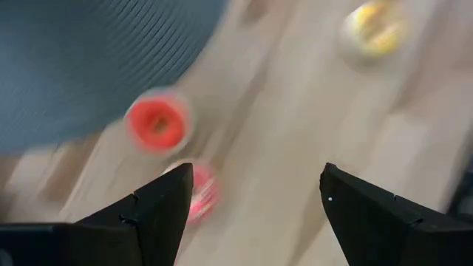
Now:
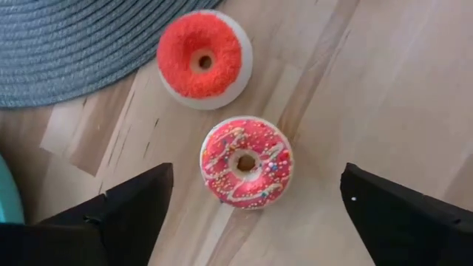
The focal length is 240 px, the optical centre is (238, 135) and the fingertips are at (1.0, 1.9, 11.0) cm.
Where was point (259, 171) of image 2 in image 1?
[197, 197]
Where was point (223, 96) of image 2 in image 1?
[174, 148]
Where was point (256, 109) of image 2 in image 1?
[194, 155]
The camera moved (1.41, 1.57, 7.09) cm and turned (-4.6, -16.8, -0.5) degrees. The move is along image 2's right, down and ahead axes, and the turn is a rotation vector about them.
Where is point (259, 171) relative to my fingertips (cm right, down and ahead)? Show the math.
Same point in image 1: (197, 197)
Lens distortion: small
Corrected for the turn = (197, 197) rotated by (4.6, 16.8, 0.5) degrees = (268, 176)
Disparity in x = 268 − 259 = 9 px, too small to triangulate
Depth ≈ 12.8 cm
Right of the camera = (x − centre x) × depth / focal length = (259 − 238) × 12.8 / 240 = 1.1 cm
Down from the camera = (y − centre y) × depth / focal length = (171 − 135) × 12.8 / 240 = 1.9 cm
From the fingertips = (right, down, depth) − fingertips = (1.1, 1.9, 12.8) − (1.0, 1.9, 11.0) = (0.1, 0.0, 1.8) cm
Between the fingers? no
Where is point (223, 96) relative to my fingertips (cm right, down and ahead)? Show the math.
Same point in image 1: (174, 148)
Lens distortion: small
Corrected for the turn = (174, 148) rotated by (4.6, 16.8, 0.5) degrees = (246, 128)
Disparity in y = 128 − 96 = 32 px
Pixels from centre = 128 − 135 = -7 px
Depth = (focal length × move down − pixels from centre × move ahead) / disparity = (240 × 1.57 − (-7) × 7.09) / 32 = (376.8 − (-49.63)) / 32 = 426.43 / 32 = 13.3 cm
Right of the camera = (x − centre x) × depth / focal length = (223 − 238) × 13.3 / 240 = -0.8 cm
Down from the camera = (y − centre y) × depth / focal length = (96 − 135) × 13.3 / 240 = -2.2 cm
From the fingertips = (right, down, depth) − fingertips = (-0.8, -2.2, 13.3) − (1.0, 1.9, 11.0) = (-1.8, -4.1, 2.3) cm
Between the fingers? no
